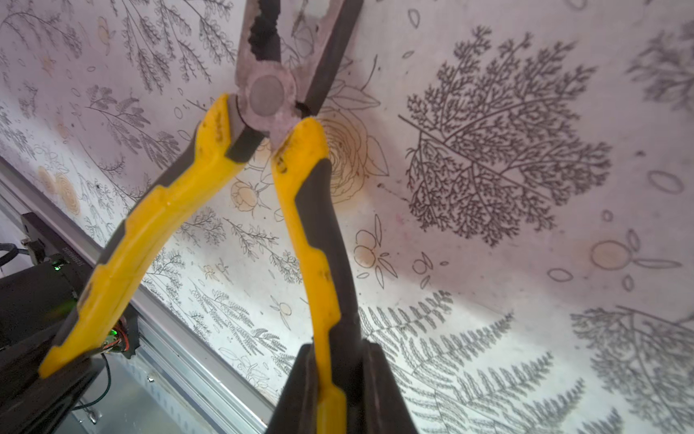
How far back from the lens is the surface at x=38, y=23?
17.6 centimeters
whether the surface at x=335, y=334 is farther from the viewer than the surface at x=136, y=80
nope
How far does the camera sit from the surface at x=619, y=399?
9.9 centimeters
